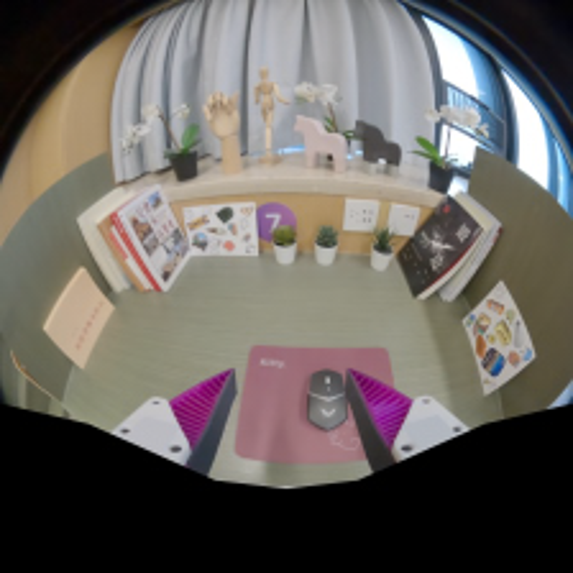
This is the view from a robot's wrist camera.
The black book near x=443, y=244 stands 200 mm high.
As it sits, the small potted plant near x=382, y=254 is 105 mm tall.
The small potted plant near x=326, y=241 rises 93 mm from the table.
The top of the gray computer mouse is 36 mm above the table.
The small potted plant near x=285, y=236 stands 92 mm high.
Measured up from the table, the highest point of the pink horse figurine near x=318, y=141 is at 343 mm.
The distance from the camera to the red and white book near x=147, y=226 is 458 mm.
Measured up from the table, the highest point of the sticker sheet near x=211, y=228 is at 139 mm.
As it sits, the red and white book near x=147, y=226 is 227 mm tall.
